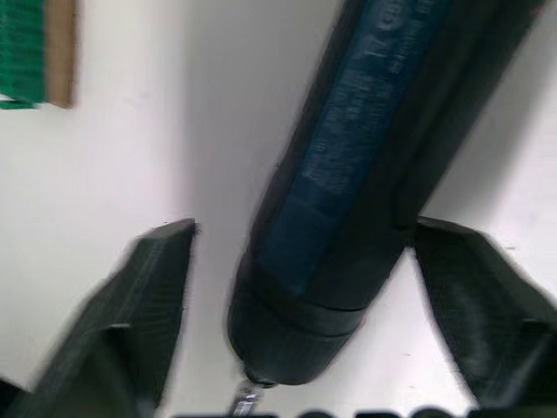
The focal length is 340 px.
Which is closer: the spot at (279,294), the spot at (406,72)?
the spot at (406,72)
Measure the straight-line distance from the spot at (438,58) to the spot at (481,325). No need to be exact.
5 cm
Is distance camera to the spot at (438,58) smaller than 10 cm?
yes
How far does the spot at (302,279) sit from the spot at (406,72)? No need to be exact.
5 cm
distance from camera to the spot at (319,246)? No need to be exact.
8 cm
